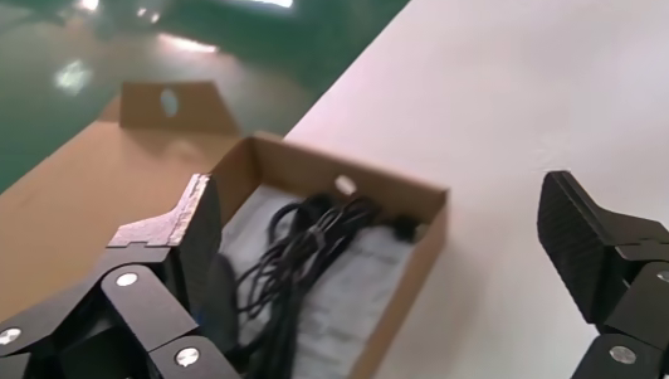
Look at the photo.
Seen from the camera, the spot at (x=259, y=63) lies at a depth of 195.6 cm.
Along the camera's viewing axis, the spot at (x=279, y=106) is 175.5 cm out.
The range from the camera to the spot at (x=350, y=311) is 38.8 cm.
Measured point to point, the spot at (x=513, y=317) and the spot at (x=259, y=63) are 171.9 cm apart.
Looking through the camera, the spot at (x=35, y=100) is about 198.5 cm away.
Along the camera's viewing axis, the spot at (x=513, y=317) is 37.1 cm out.
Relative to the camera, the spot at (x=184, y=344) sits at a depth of 9.2 cm.
